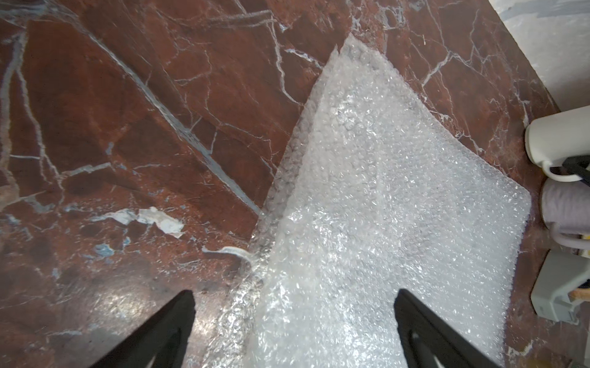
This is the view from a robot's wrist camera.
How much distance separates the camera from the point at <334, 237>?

About 0.207 m.

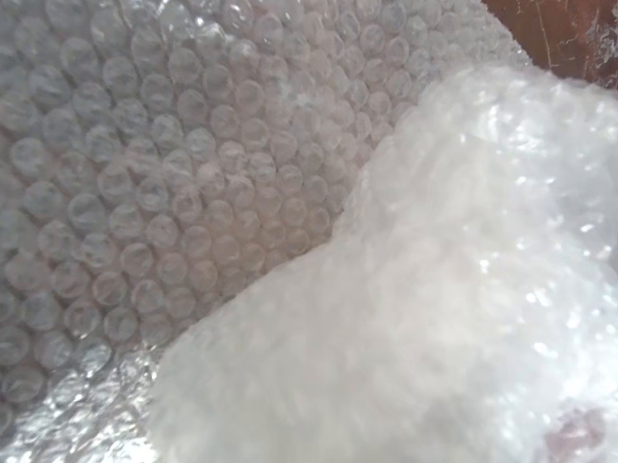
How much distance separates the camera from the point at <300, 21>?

About 0.158 m.

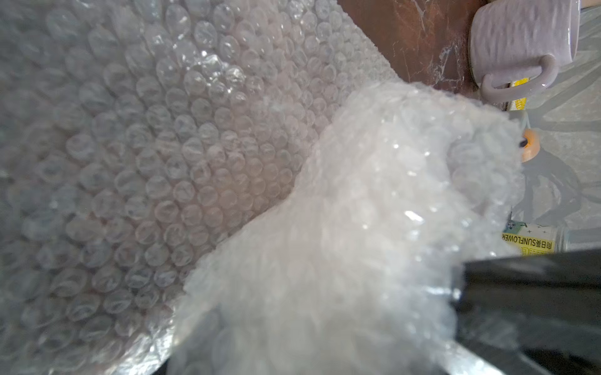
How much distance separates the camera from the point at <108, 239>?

About 0.085 m.

